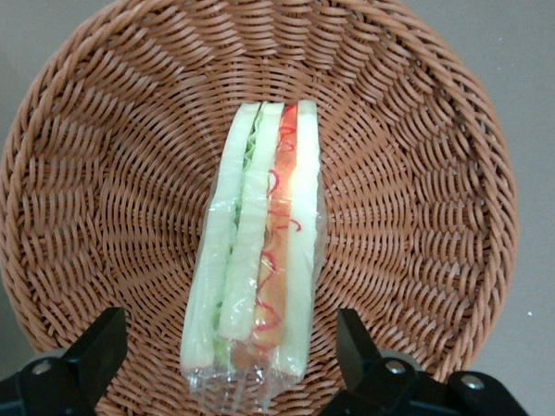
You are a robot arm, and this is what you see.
> The sandwich @ (258, 249) stays put; to reach it, must the reddish-brown wicker basket @ (82, 195) move farther from the camera or closer to it?
closer
> In relation to the sandwich @ (258, 249), is the reddish-brown wicker basket @ (82, 195) right or left in the image?
left
